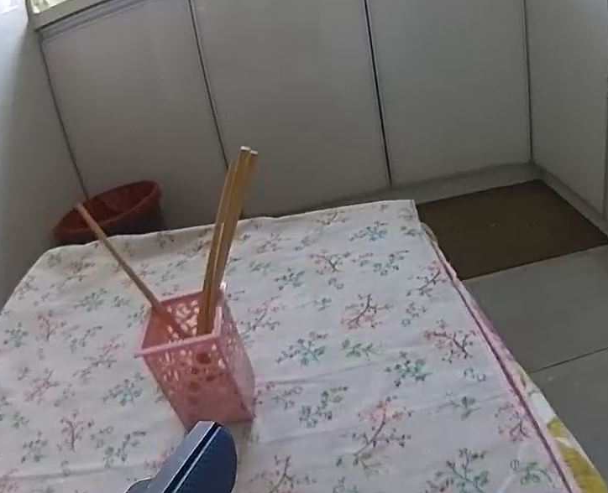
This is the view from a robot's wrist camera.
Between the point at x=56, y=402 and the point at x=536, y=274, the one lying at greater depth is the point at x=536, y=274.
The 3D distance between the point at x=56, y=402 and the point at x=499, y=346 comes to 0.482 meters.
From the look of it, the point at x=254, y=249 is 0.703 meters from the camera.
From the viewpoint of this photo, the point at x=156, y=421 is 0.471 meters away.
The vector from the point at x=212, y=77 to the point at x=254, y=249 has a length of 0.643 meters.
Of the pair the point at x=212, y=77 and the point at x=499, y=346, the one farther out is the point at x=212, y=77.
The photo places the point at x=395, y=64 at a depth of 1.185 meters.
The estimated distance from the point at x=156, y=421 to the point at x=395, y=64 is 1.001 meters.
